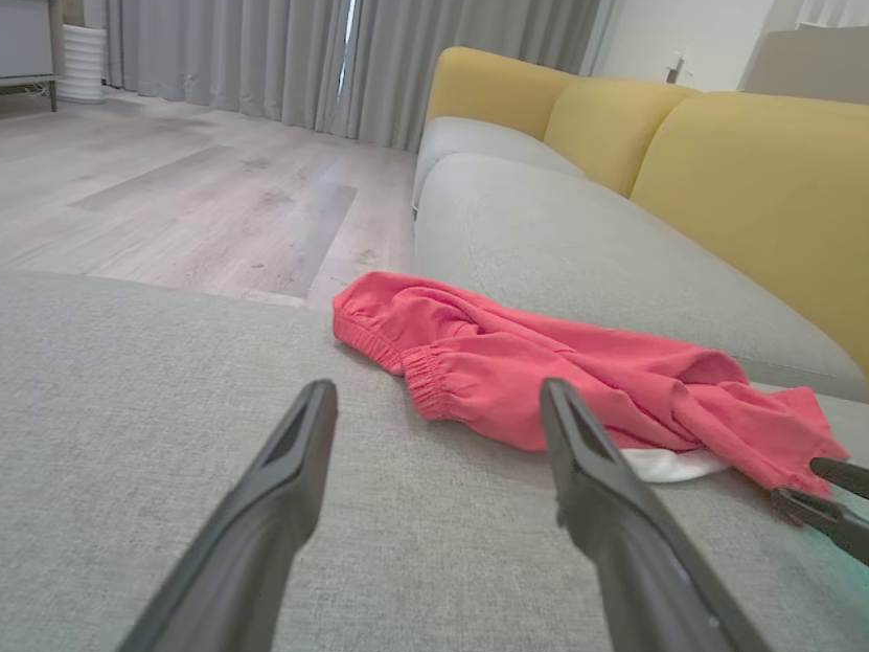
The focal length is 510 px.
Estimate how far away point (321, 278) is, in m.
1.331
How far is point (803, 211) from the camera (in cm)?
87.5
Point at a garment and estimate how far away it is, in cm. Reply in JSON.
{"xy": [474, 351], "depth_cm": 27.4}
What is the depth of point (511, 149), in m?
1.759
